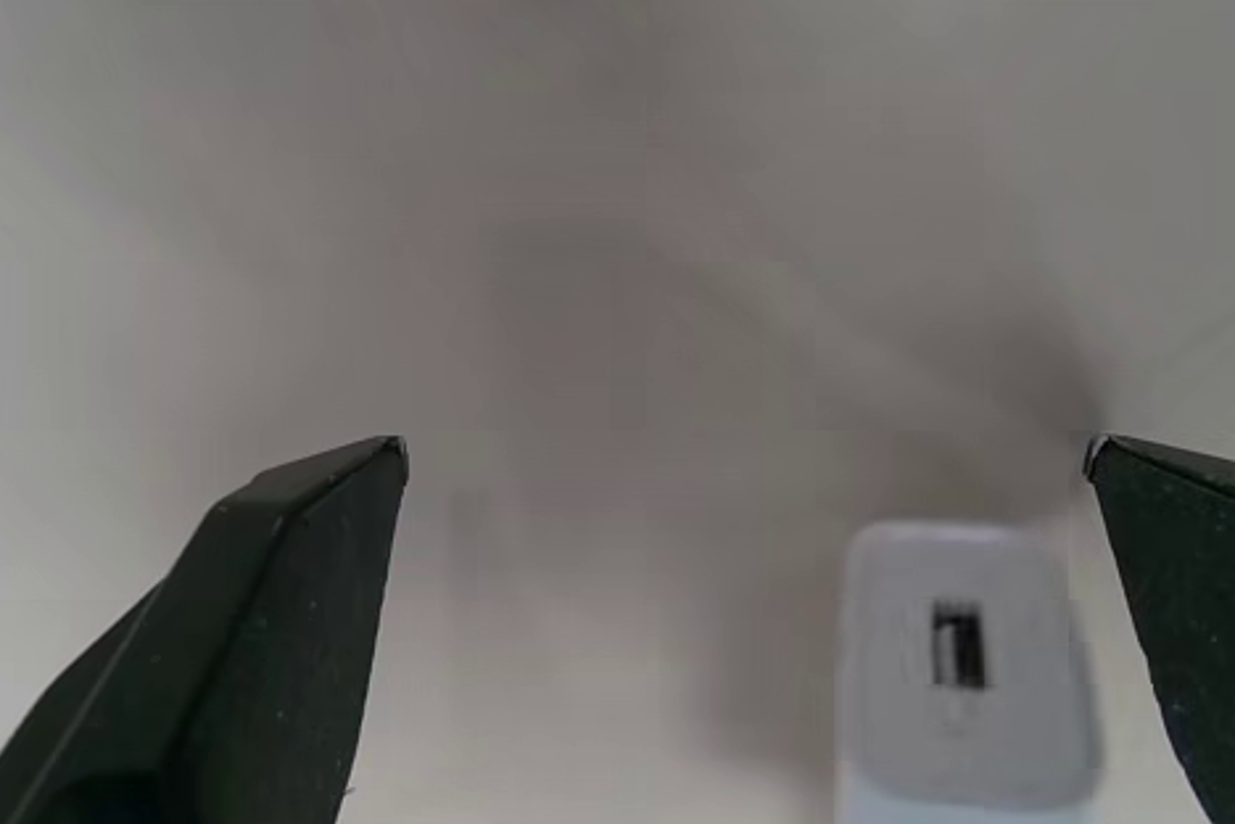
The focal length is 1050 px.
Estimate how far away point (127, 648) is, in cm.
6.6
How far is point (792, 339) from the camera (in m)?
0.103
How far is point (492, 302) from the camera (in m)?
0.104
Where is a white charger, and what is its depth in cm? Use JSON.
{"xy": [964, 680], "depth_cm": 9.3}
